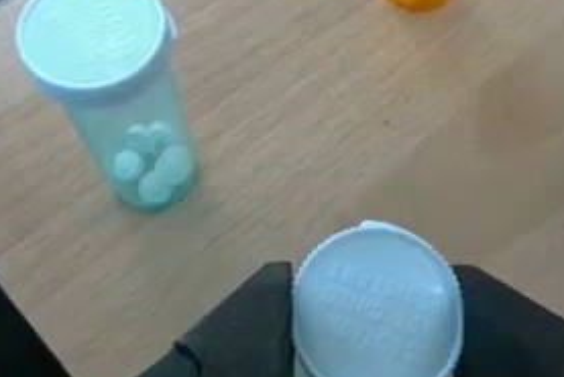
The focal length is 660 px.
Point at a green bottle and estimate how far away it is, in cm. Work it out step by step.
Pixel: (119, 76)
Opposite edges: (72, 123), (172, 50)
Apparent size = √((172 - 72)² + (123 - 50)²) = 124 px
Physical size ≈ 2.3 cm
Distance = focal length × physical size / apparent size = 660 × 2.3 / 124 = 12.2 cm
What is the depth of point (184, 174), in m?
0.163
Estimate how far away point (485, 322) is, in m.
0.087
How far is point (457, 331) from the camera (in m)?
0.097
